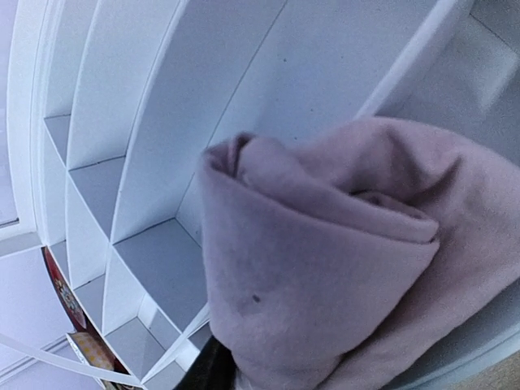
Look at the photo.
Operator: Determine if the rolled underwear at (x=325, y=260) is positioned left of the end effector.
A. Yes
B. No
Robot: B. No
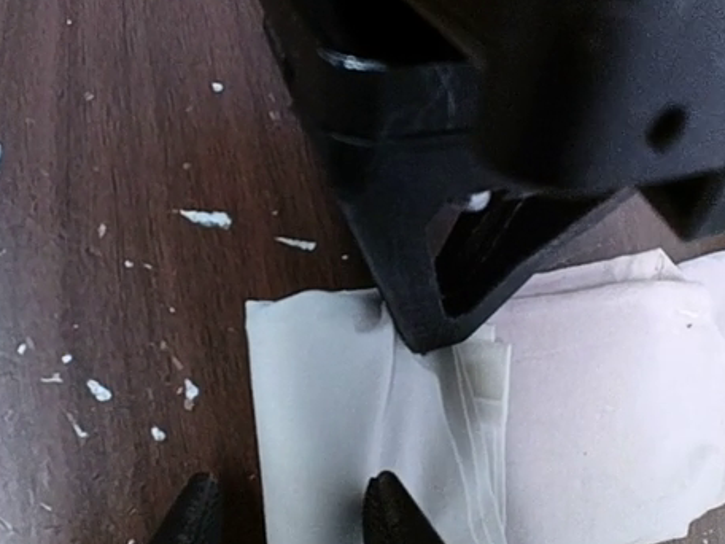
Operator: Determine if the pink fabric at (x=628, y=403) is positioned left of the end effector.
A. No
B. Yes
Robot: A. No
